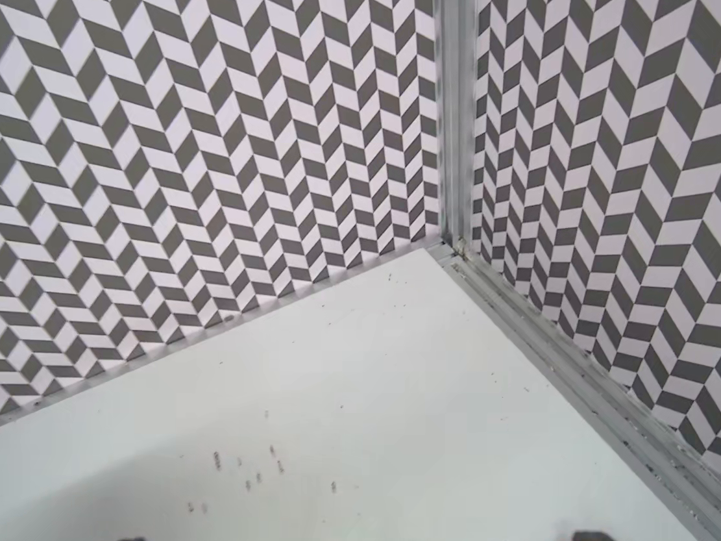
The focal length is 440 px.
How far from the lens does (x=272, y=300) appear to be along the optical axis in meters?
0.565

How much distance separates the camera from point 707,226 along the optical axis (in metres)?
0.328

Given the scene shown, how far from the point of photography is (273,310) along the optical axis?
54.8 cm

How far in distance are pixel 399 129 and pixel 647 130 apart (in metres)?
0.259

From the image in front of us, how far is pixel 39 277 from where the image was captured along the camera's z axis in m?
0.426

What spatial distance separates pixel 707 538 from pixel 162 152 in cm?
53.6

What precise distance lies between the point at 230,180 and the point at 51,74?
0.178 metres

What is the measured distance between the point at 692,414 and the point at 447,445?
205 mm

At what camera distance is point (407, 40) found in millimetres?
492

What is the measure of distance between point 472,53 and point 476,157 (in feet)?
0.351

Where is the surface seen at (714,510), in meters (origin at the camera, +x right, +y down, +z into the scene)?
(0.260, 0.166, 0.331)

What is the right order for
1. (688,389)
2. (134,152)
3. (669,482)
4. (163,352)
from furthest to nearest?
1. (163,352)
2. (134,152)
3. (688,389)
4. (669,482)

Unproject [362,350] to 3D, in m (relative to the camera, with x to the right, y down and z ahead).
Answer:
(0.002, 0.080, 0.459)

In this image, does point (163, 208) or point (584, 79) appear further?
point (163, 208)

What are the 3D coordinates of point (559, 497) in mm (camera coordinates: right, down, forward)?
(148, 159, 329)

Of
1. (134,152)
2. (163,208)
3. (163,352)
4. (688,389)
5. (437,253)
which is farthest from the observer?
(437,253)

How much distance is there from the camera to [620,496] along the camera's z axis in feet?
1.072

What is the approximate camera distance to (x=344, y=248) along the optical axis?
1.911 feet

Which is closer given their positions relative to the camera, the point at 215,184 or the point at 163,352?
the point at 215,184

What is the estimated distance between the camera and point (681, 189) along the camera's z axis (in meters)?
0.335

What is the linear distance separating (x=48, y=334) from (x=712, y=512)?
24.68 inches

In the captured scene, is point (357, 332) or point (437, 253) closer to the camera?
point (357, 332)

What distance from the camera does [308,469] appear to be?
0.367m
